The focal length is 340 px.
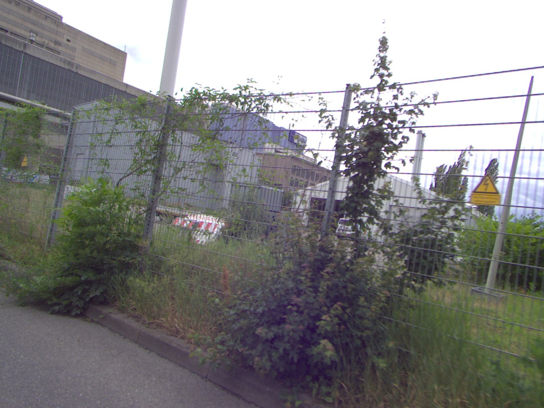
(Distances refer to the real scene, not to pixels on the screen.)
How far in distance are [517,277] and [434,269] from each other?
10368 millimetres

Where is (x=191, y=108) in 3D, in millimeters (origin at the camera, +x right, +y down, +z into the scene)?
(-1027, -1179, 4396)

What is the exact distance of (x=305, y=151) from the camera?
11.1 feet

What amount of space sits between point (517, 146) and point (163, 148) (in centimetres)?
389

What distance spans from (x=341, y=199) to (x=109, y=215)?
2.88m

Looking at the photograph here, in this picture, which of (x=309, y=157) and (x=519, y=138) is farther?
(x=309, y=157)

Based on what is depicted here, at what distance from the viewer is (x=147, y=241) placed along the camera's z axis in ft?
14.6

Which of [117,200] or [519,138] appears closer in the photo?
[519,138]

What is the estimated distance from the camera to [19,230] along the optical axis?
20.6 ft

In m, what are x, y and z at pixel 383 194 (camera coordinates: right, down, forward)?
(1.04, -0.08, 3.08)

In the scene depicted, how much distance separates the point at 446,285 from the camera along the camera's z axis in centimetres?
291

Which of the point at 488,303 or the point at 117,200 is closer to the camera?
the point at 117,200

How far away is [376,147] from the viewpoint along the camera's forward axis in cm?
287

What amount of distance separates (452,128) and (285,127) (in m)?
1.66

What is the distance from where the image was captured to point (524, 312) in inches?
242

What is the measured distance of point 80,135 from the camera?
5827mm

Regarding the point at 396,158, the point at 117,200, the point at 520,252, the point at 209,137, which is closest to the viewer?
the point at 396,158

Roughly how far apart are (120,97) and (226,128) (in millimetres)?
2246

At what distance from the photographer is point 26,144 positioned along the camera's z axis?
657 cm

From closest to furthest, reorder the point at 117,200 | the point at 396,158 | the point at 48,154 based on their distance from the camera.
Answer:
the point at 396,158
the point at 117,200
the point at 48,154

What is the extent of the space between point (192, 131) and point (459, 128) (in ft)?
9.61

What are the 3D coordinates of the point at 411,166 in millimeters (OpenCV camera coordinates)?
(1228, -319, 2910)

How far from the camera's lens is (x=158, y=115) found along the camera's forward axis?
15.8ft
